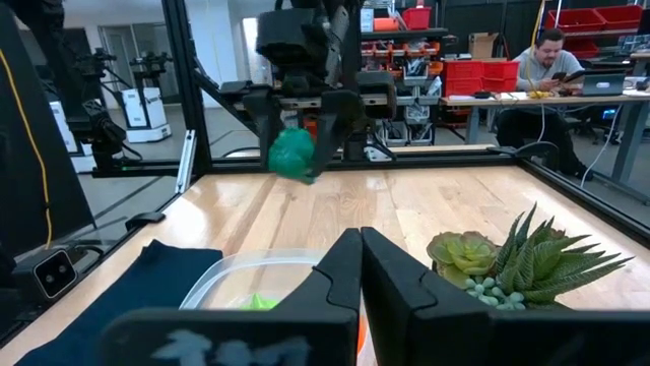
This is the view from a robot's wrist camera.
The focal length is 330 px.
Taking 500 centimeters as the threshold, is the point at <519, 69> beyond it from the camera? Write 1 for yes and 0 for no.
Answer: 0
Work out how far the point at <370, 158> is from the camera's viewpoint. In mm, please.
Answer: about 743 millimeters
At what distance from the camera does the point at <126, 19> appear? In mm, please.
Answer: about 3876 millimeters
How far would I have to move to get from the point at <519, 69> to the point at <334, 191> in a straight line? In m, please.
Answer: about 2.191 meters
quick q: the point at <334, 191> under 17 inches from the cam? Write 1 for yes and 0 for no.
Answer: 0
